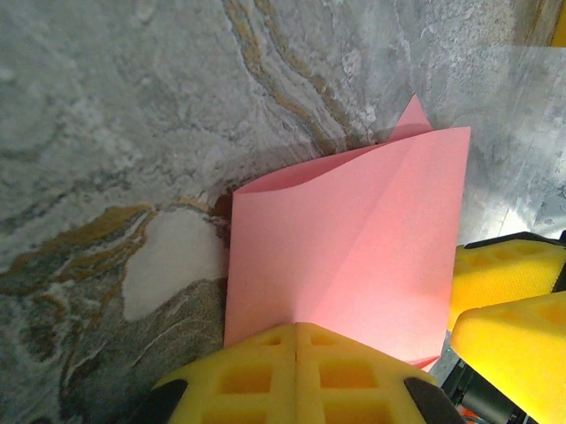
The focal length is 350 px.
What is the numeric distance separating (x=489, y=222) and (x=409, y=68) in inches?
8.04

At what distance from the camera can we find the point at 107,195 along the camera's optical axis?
0.151ft

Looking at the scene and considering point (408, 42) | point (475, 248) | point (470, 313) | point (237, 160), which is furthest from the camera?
point (475, 248)

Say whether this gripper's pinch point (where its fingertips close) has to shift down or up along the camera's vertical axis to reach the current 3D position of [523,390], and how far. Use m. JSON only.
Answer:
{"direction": "down", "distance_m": 0.020}

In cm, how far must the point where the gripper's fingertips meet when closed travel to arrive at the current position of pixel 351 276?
2.4

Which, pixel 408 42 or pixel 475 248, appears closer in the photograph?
pixel 408 42

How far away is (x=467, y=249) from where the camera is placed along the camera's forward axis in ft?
0.512

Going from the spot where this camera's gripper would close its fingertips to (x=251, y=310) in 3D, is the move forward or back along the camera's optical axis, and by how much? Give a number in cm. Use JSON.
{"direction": "back", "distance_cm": 1.8}

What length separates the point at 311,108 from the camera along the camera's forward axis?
2.74 inches

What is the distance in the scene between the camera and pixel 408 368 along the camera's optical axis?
67 millimetres

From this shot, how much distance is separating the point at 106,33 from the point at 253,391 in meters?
0.067

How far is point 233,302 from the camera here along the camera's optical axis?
0.233 ft

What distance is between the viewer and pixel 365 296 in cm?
10.5

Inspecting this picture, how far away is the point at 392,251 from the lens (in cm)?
10.8

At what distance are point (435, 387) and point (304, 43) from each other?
0.066 meters

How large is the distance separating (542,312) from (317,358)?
0.279ft

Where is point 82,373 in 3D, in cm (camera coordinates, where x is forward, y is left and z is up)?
(5.2, 3.1, -2.4)

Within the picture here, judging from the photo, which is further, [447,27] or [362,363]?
[447,27]

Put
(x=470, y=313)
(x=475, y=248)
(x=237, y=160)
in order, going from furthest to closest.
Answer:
(x=475, y=248)
(x=470, y=313)
(x=237, y=160)

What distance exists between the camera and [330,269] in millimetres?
90

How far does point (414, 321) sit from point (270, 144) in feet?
0.315

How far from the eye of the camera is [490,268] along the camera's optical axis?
0.139m

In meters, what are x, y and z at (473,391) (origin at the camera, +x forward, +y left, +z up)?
(0.411, -0.223, -0.215)

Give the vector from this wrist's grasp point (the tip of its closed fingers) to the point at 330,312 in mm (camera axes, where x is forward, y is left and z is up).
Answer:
(2, -10, 8)

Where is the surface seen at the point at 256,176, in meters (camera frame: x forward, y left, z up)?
(0.065, 0.006, 0.007)

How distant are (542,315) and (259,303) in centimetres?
9.4
